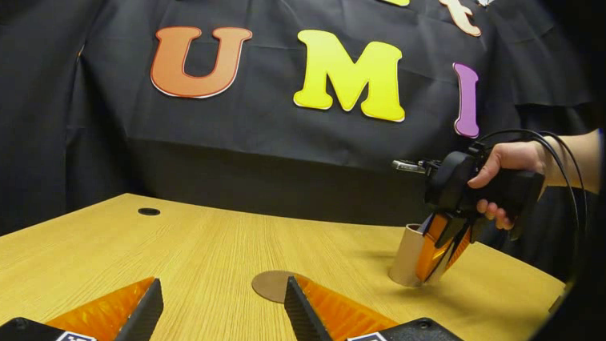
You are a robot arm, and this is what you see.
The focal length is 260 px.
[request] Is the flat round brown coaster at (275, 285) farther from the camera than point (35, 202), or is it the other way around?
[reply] Of the flat round brown coaster at (275, 285) and point (35, 202), the one with the larger depth is point (35, 202).
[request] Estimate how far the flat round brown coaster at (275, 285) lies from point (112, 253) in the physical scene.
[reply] The direct distance between point (112, 253) and the flat round brown coaster at (275, 285) works out to 23.9 cm.
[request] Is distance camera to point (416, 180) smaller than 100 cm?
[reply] yep
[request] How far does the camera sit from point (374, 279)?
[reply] Looking through the camera, point (374, 279) is about 36.2 cm away.
